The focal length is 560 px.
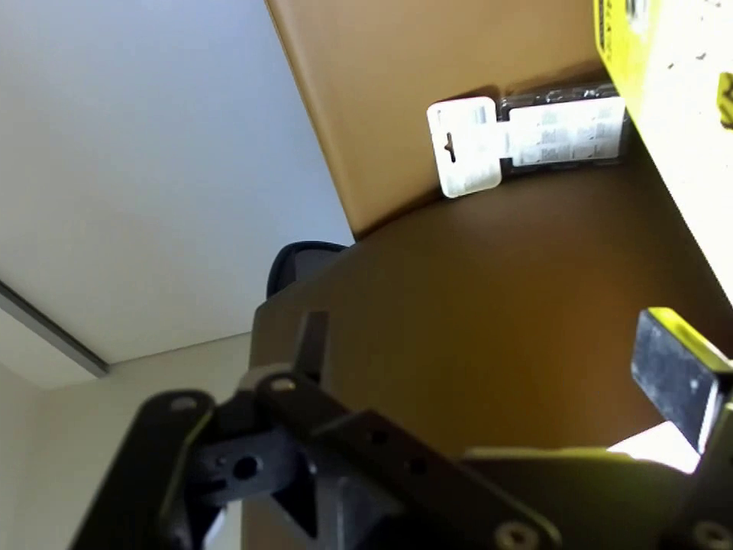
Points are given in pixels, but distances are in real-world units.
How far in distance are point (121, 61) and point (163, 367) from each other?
1.688 metres

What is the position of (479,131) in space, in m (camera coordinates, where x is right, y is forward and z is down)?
(0.101, 0.497, -0.129)

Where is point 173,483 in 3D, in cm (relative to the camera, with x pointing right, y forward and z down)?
(-3.0, 8.8, 3.2)

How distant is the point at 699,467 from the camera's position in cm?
8.3

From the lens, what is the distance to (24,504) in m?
2.656

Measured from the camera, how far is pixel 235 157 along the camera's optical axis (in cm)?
199.4

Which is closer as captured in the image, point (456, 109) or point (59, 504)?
point (456, 109)

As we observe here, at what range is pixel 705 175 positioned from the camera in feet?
0.753

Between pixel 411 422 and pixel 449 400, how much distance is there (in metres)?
0.034

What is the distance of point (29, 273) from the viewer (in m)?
2.408

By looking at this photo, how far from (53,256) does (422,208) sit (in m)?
2.214

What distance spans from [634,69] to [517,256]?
0.215 m

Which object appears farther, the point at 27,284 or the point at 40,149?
the point at 27,284

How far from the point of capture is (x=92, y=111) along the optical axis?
181.7 centimetres

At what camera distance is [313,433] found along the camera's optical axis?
0.096 meters

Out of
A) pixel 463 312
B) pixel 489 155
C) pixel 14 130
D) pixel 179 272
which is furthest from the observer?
pixel 179 272

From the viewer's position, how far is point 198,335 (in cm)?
284.5

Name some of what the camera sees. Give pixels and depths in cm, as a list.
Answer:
- blister pack [539,134]: 49.2 cm
